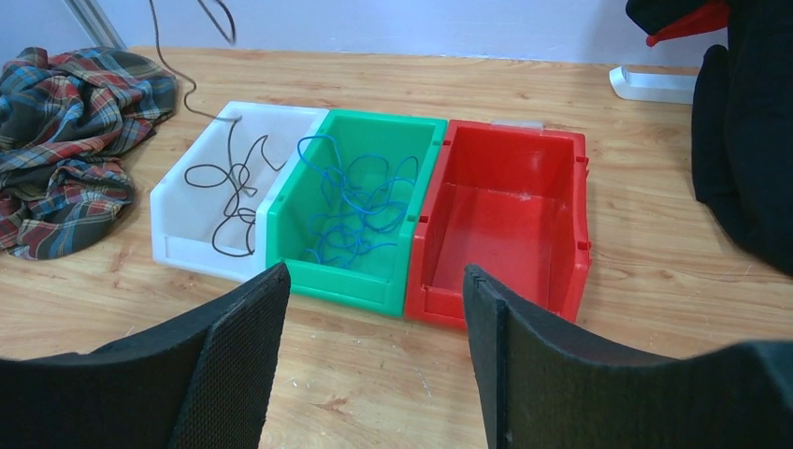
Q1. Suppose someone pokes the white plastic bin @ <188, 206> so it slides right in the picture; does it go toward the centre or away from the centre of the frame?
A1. toward the centre

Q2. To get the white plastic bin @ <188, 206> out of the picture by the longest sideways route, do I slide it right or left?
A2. right

